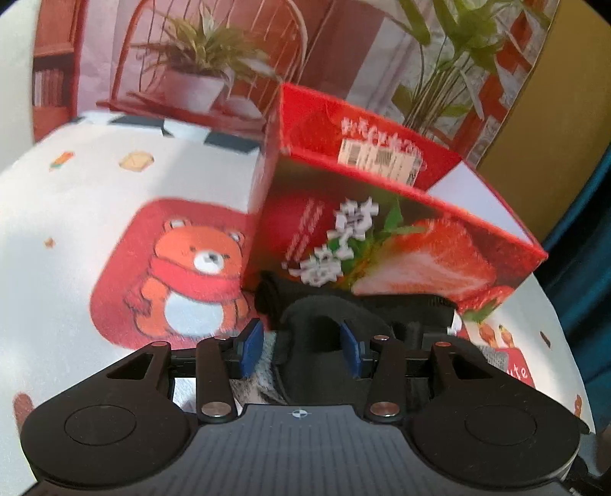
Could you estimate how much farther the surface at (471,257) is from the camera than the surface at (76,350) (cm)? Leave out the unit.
7.0
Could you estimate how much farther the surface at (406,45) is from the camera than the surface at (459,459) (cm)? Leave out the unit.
38.5
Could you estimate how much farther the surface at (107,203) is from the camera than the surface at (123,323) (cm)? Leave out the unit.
7.1
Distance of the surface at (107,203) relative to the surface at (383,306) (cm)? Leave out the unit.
28.8
